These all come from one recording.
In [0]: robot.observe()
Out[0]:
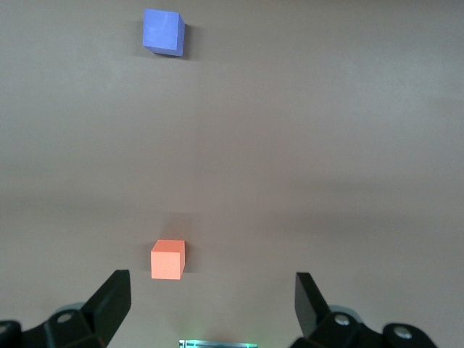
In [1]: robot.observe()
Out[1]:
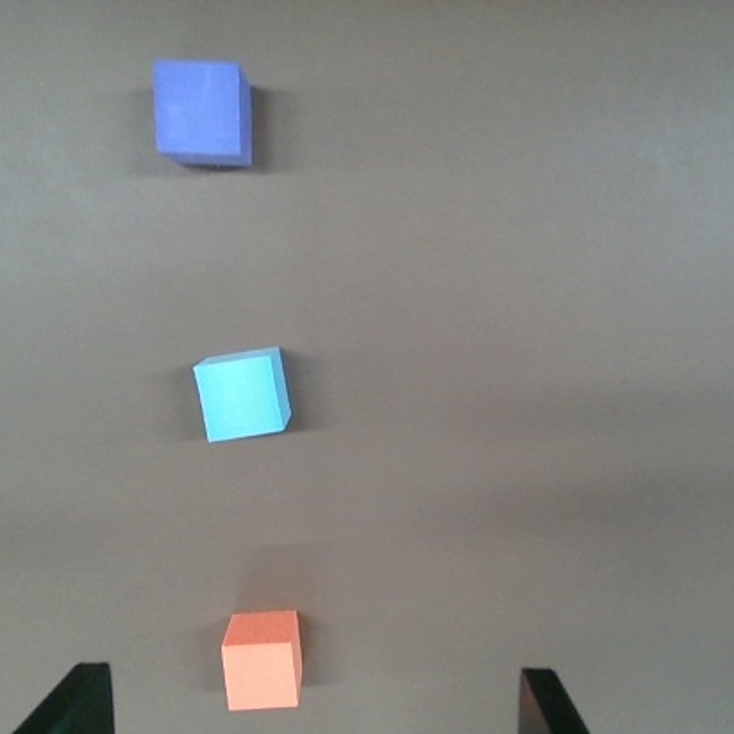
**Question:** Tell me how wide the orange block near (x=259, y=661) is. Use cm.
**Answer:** 6.9

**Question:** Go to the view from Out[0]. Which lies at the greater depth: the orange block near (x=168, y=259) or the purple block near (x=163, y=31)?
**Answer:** orange block

